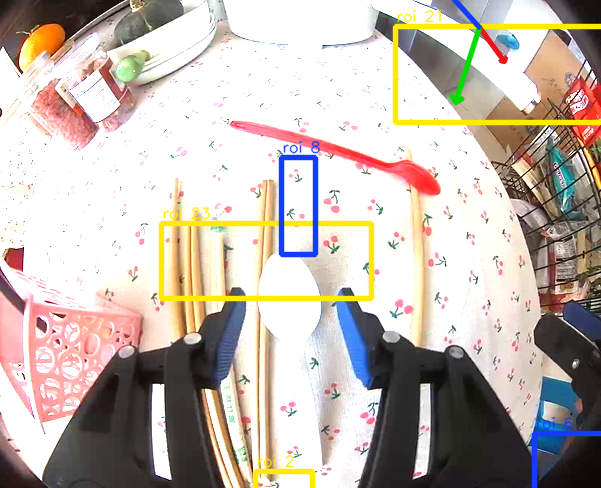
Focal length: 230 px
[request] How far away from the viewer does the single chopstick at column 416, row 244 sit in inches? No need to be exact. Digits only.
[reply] 6
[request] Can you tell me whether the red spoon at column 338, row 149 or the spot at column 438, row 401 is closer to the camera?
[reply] spot at column 438, row 401
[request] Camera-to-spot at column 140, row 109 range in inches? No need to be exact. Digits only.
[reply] 8
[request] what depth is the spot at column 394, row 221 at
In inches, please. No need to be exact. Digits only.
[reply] 6
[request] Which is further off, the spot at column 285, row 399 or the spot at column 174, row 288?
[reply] spot at column 174, row 288
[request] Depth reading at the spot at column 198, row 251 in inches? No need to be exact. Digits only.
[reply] 6
